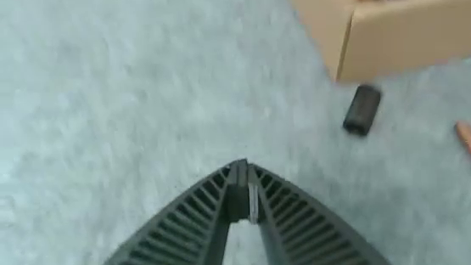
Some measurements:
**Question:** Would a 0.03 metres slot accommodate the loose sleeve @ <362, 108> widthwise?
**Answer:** Yep

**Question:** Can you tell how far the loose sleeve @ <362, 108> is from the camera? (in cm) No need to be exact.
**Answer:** Around 26 centimetres

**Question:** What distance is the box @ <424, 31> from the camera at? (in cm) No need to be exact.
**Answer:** Around 26 centimetres

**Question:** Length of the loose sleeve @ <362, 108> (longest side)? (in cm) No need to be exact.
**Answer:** Around 4 centimetres

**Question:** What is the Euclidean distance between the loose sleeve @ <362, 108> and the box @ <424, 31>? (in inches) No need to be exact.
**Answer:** Around 3 inches

